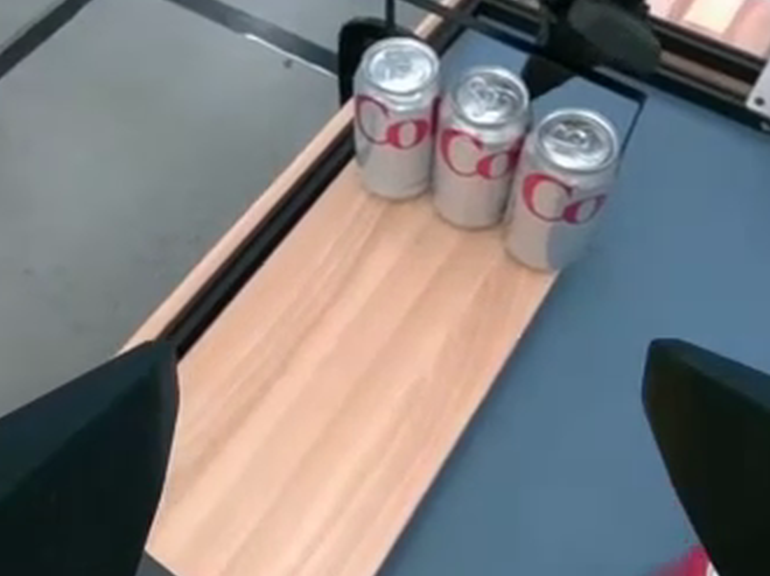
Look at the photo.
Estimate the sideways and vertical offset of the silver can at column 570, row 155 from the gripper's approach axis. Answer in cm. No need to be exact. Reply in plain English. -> Aligning the claw with the silver can at column 570, row 155 in the gripper's own frame takes 14 centimeters right and 6 centimeters down.
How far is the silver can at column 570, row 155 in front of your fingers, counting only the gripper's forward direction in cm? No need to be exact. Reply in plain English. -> The along-axis distance from the fingertips to the silver can at column 570, row 155 works out to 40 centimeters.
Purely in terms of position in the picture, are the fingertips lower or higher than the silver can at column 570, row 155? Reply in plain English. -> The fingertips are lower in the picture.
